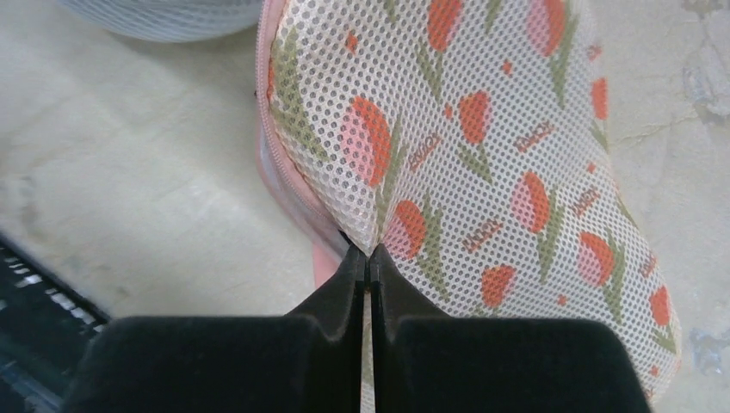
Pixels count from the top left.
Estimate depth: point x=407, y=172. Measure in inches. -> Looks like 6.0in.
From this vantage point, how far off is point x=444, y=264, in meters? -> 0.163m from the camera.
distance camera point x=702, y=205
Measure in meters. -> It's roughly 0.235m from the lens.
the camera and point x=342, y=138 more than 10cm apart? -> Yes
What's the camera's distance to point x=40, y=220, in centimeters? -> Looks like 23.1cm.
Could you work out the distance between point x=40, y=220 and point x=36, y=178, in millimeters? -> Around 27mm.
